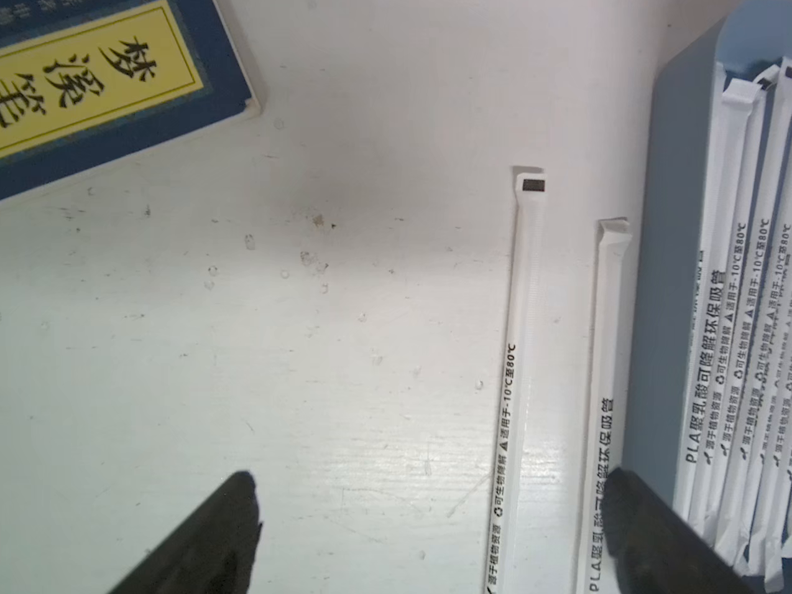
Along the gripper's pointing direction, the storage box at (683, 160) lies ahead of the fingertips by 4.4 inches.
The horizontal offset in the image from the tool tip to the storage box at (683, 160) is 4.0 inches right.
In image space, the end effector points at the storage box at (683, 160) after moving up.
